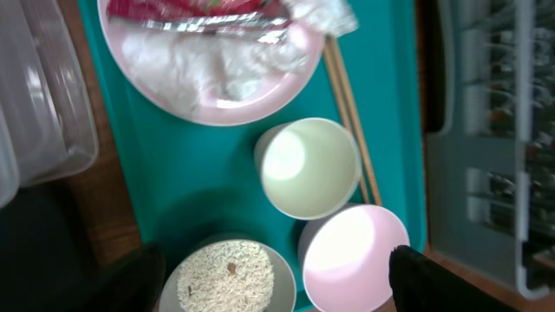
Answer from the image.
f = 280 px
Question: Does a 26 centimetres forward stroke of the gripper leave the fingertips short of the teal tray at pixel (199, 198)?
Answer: No

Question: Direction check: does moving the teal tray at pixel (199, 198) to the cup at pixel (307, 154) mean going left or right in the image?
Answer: right

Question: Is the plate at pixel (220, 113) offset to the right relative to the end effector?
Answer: No

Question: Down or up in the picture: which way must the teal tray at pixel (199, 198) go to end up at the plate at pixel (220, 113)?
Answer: up

